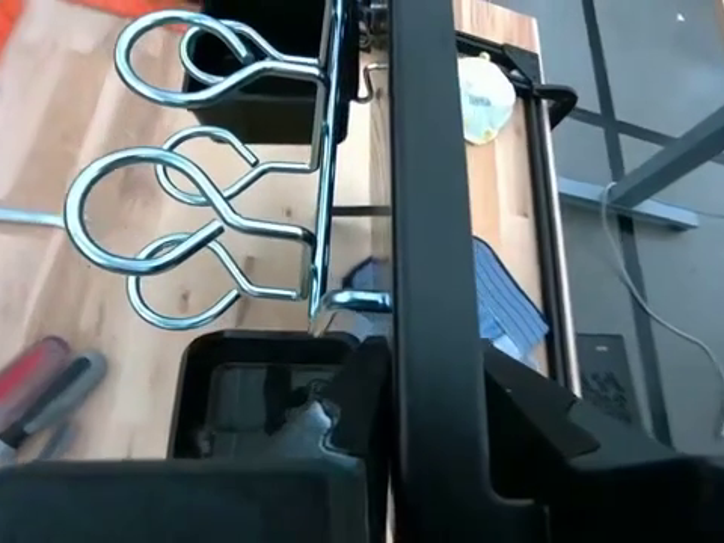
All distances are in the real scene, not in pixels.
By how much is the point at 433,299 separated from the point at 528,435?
25mm

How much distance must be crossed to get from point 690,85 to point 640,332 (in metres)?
1.43

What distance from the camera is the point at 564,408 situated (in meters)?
0.07

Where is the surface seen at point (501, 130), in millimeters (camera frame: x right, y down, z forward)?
(208, -210, 715)

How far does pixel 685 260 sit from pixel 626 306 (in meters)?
0.41

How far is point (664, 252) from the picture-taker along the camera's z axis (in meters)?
1.80

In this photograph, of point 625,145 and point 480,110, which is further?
point 625,145

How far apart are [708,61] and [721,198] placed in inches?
34.52

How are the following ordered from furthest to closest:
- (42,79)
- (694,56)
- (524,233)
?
1. (694,56)
2. (524,233)
3. (42,79)

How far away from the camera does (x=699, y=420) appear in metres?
1.55

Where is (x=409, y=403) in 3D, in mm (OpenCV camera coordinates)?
(7, 18, 67)

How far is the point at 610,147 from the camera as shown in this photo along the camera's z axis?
192.6 cm

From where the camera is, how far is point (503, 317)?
557mm

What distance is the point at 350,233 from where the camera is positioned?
569 millimetres

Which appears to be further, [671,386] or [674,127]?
[674,127]

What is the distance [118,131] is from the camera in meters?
0.53

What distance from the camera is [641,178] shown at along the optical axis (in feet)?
5.56
